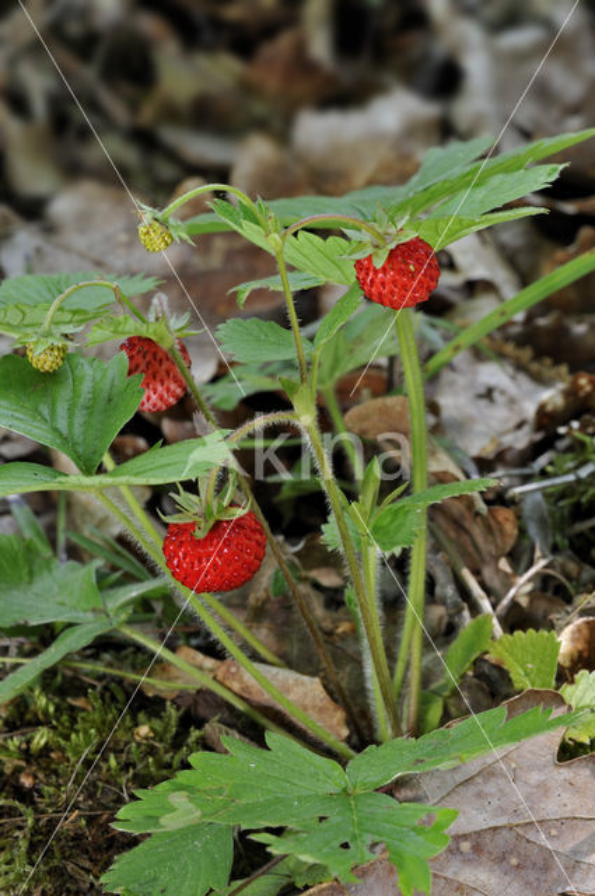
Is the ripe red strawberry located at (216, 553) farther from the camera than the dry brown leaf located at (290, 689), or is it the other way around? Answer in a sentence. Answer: For the ripe red strawberry located at (216, 553) versus the dry brown leaf located at (290, 689), the deeper object is the dry brown leaf.
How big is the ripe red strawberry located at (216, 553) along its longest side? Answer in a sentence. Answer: Taking its longest dimension, the ripe red strawberry located at (216, 553) measures about 12 millimetres.
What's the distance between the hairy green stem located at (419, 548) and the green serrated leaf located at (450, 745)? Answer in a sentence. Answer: From the hairy green stem located at (419, 548) to the green serrated leaf located at (450, 745) it is 46 millimetres.
